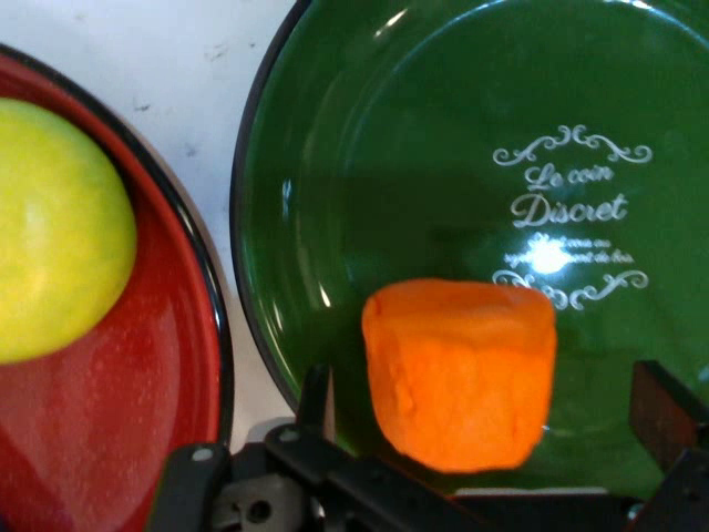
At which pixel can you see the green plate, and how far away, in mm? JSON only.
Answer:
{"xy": [421, 166], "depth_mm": 246}

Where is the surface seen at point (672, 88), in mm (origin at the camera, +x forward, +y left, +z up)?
(239, -112, 63)

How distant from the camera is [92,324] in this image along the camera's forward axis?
0.223 meters

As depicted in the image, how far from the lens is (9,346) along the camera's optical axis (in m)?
0.203

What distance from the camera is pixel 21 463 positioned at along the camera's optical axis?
0.866 ft

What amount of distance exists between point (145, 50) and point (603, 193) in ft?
0.584

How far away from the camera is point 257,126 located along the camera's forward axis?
0.227m

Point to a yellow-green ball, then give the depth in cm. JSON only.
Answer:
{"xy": [55, 233], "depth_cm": 19.7}

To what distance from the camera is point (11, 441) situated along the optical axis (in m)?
0.264

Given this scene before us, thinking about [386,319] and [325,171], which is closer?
[386,319]

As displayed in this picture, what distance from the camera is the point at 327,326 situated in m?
0.245

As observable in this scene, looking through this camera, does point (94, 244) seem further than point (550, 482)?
No

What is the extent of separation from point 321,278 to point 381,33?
9.0 cm

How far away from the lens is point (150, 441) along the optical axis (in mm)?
259

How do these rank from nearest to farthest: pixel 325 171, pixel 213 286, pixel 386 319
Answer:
pixel 386 319 → pixel 213 286 → pixel 325 171

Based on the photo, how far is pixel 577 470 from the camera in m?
0.242

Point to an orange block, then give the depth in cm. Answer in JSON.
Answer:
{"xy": [460, 377], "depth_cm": 19.1}

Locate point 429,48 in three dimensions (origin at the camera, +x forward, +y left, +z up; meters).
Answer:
(0.241, -0.026, 0.078)

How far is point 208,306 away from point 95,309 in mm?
35

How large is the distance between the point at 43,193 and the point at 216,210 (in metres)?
0.070
